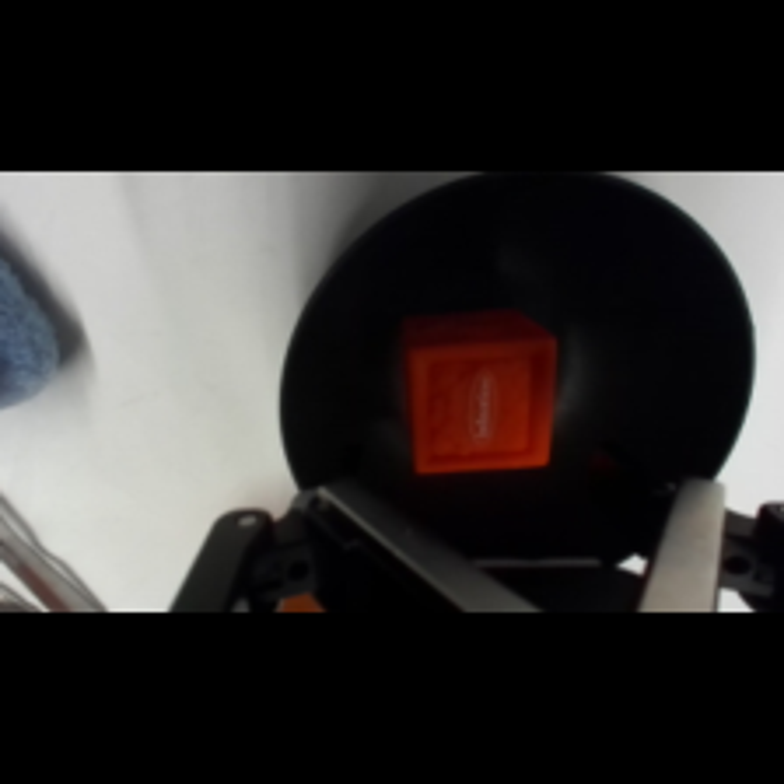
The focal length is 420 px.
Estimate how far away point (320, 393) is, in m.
0.17
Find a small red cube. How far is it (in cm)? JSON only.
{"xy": [477, 393], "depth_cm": 16.5}
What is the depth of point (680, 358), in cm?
17.4
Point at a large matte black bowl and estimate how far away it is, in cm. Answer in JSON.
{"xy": [351, 316], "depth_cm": 17.4}
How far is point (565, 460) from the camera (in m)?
0.21
